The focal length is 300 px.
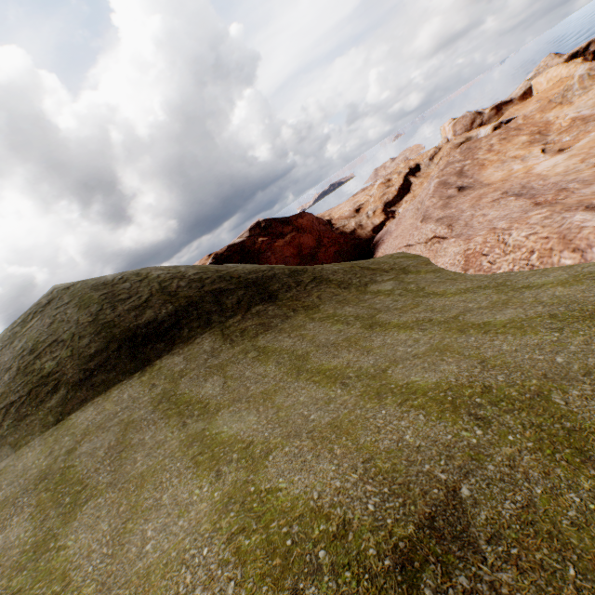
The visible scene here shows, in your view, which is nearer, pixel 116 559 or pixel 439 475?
pixel 439 475

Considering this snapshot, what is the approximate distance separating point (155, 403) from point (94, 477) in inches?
93.9

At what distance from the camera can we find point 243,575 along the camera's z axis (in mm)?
2959

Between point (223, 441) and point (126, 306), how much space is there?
34.7 ft

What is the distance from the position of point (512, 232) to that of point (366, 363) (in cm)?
921

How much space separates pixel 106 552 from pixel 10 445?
823 centimetres

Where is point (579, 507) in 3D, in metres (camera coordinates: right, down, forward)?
(2.73, 2.03, 2.88)

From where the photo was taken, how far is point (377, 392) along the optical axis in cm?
594

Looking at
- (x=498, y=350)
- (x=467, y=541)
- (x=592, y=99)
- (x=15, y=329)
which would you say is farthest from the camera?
(x=592, y=99)

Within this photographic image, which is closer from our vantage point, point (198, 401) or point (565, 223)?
point (198, 401)

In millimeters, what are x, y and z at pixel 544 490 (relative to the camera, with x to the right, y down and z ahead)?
(2585, 2020, 3115)

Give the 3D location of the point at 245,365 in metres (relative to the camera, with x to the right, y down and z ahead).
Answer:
(-1.70, 2.24, 9.77)

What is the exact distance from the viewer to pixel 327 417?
5613 millimetres

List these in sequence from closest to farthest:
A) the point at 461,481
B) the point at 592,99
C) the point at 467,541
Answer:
the point at 467,541 < the point at 461,481 < the point at 592,99

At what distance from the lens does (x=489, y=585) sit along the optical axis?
2.50 metres

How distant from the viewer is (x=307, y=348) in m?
9.78

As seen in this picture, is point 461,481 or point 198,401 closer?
point 461,481

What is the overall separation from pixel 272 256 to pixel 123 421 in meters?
21.8

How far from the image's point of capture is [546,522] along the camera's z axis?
2.84 m

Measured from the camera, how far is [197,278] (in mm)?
15938

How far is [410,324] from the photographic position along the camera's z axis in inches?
361

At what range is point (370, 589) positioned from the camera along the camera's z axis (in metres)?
2.54

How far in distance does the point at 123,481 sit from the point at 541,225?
49.6 feet
